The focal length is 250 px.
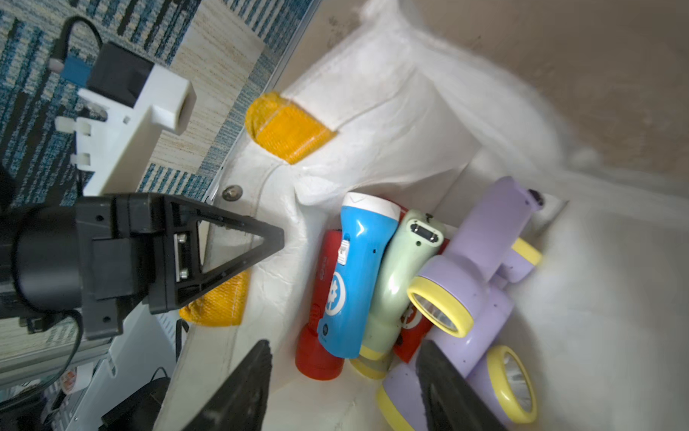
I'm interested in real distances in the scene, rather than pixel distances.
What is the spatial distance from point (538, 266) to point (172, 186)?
0.547 metres

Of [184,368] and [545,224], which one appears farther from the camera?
[545,224]

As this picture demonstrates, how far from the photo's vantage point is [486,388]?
0.609ft

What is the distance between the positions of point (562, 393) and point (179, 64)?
538 mm

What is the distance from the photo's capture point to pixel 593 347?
0.173 metres

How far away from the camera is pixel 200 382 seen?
0.153 meters

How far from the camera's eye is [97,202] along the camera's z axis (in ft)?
0.390

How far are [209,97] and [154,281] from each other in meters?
0.366

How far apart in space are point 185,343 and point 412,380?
0.159 m

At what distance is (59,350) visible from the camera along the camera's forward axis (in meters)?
0.484

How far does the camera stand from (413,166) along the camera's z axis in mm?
185

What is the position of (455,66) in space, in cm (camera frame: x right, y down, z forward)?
(3.4, -4.2, 7.7)

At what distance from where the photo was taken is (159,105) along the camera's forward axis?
0.152 meters

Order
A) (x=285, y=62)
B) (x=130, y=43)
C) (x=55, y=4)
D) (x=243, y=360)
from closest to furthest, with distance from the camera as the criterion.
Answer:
(x=243, y=360)
(x=55, y=4)
(x=130, y=43)
(x=285, y=62)

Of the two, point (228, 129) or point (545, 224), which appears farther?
point (228, 129)

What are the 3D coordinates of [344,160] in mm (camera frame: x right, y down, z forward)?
(0, -30, 149)

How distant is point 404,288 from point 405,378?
0.198ft

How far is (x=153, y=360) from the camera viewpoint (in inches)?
18.56

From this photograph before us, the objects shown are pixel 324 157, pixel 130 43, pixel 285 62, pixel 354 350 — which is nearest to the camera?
pixel 324 157

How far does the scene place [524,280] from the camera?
0.220 meters

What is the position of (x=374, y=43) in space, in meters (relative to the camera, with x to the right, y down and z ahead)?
(0.010, -0.051, 0.081)

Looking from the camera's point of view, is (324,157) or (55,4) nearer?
(324,157)

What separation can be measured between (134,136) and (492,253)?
0.239m
